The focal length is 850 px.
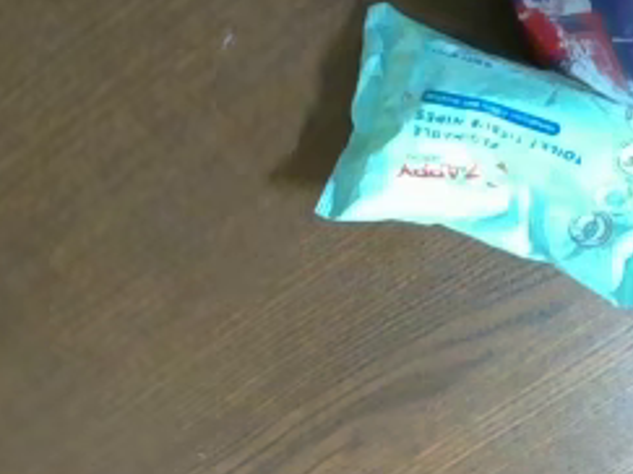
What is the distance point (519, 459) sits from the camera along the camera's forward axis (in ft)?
1.184

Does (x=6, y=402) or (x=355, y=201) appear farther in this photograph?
(x=6, y=402)

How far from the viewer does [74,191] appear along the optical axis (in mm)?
345

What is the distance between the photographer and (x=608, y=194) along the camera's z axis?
31.1 centimetres

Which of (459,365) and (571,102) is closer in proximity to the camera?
(571,102)

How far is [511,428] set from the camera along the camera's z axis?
1.178ft

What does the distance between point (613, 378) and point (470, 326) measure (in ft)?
0.195

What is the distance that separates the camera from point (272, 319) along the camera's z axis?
35.3cm

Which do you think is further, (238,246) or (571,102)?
(238,246)

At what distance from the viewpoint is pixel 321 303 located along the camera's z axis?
0.352 m

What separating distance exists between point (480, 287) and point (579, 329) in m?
0.042

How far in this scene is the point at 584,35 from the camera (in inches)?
10.45

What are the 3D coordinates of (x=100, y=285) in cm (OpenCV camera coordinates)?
(-9.1, 2.0, 35.0)

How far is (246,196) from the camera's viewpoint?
0.346 metres

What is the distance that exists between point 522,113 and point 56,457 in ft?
0.773

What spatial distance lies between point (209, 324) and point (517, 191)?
0.435 feet

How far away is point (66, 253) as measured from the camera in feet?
1.142

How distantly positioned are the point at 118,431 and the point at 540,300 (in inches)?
7.15

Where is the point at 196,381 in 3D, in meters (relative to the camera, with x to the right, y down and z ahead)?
(-0.051, 0.060, 0.355)

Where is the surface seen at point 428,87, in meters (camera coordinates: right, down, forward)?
(0.039, -0.054, 0.309)

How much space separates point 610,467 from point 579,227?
0.352 feet
